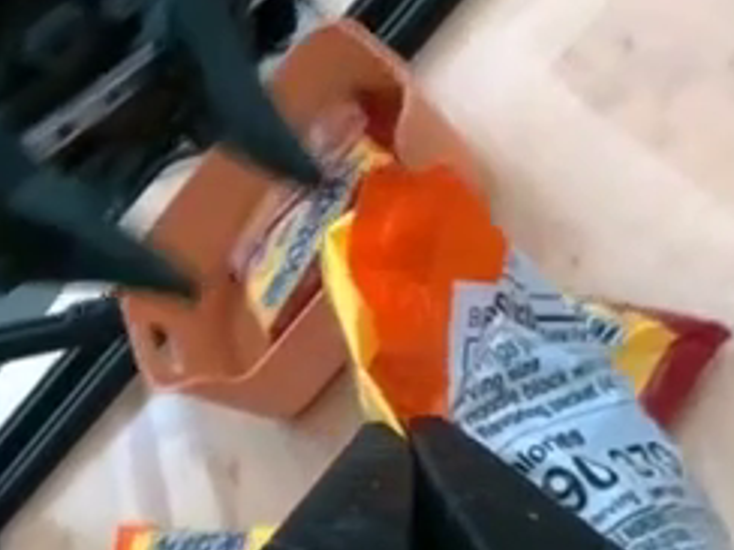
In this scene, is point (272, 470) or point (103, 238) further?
point (272, 470)

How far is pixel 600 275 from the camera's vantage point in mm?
426

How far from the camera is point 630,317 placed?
369 millimetres

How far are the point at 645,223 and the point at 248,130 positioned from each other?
0.201 meters

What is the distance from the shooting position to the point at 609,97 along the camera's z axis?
18.62 inches

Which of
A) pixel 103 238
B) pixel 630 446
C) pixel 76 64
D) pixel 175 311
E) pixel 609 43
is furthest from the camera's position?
pixel 175 311

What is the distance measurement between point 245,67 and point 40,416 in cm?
50.1

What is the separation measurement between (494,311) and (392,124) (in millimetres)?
414

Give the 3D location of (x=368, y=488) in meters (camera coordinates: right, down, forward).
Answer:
(0.000, 0.019, 0.085)

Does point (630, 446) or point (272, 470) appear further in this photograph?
point (272, 470)

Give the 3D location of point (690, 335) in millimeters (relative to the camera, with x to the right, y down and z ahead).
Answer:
(116, 22, 360)

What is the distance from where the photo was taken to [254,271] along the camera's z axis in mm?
535

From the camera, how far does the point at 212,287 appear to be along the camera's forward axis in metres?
0.571

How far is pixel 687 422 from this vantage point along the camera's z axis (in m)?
0.365

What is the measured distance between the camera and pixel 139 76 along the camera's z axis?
30.5 centimetres

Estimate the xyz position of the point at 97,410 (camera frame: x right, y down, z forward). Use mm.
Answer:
(-195, 98, 690)

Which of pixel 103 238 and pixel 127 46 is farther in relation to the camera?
pixel 127 46

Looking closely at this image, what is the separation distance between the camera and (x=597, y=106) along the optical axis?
0.476 meters

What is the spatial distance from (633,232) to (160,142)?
21.0cm

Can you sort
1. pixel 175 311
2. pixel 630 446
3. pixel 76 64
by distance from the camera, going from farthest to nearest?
pixel 175 311
pixel 76 64
pixel 630 446

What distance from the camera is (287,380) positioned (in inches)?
19.55

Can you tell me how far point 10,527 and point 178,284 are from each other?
0.535 meters

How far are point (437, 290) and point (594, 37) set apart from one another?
0.411 m
